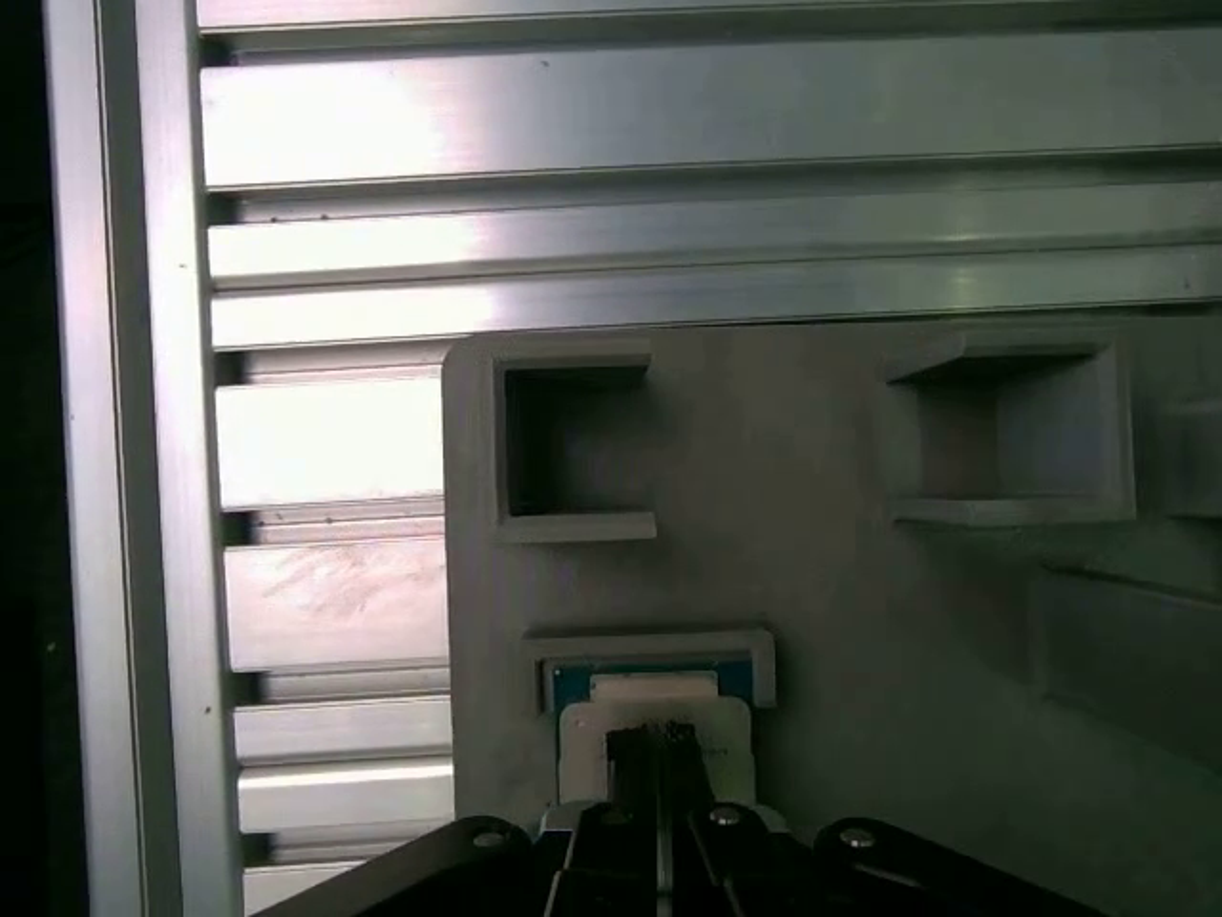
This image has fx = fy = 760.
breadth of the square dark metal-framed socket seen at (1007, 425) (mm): 52
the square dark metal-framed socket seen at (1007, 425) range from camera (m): 0.179
